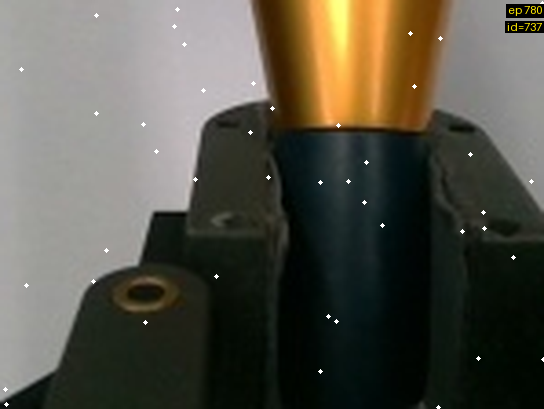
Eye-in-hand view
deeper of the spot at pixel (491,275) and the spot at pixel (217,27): spot at pixel (217,27)
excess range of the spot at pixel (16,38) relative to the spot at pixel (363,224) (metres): 0.133
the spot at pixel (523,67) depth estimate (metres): 0.210
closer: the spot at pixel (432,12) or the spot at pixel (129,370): spot at pixel (129,370)
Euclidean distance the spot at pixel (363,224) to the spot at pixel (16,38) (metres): 0.160
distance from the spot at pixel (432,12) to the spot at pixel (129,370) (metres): 0.045
